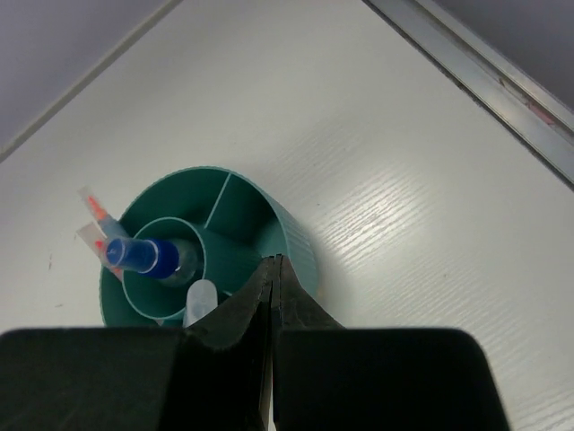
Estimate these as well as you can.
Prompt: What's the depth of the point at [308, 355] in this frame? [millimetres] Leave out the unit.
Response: 32

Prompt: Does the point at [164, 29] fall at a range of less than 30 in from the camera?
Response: Yes

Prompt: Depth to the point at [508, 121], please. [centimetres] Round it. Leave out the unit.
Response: 29

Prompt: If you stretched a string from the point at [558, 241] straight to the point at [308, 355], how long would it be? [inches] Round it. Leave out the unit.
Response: 11

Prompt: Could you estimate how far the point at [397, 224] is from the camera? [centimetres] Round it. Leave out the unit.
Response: 29

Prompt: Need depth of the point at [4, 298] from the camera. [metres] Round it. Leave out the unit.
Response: 0.41

